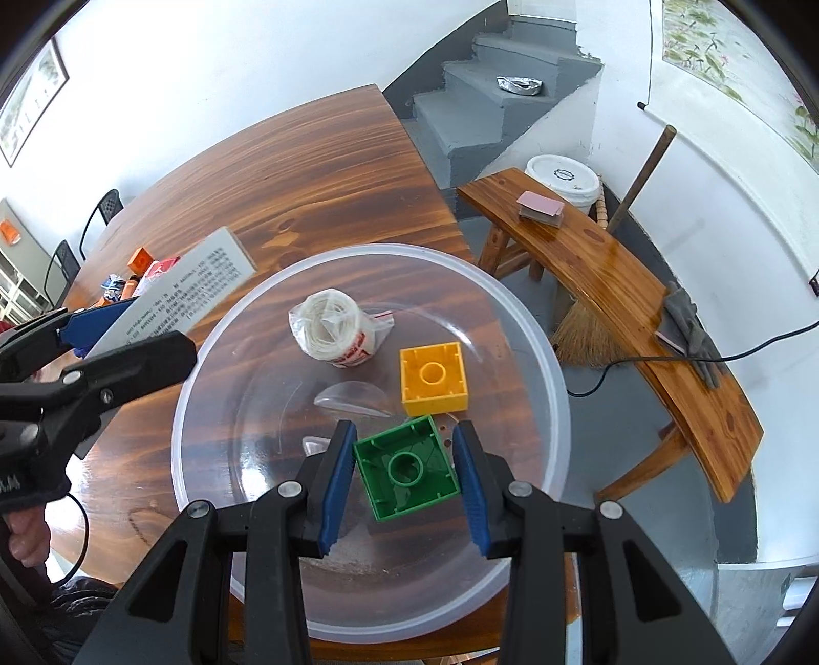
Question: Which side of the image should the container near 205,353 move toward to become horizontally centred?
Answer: right

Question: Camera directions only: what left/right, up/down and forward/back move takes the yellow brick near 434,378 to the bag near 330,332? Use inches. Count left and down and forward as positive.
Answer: 2.1, -0.9, 0.1

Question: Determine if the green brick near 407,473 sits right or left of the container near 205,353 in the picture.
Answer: right

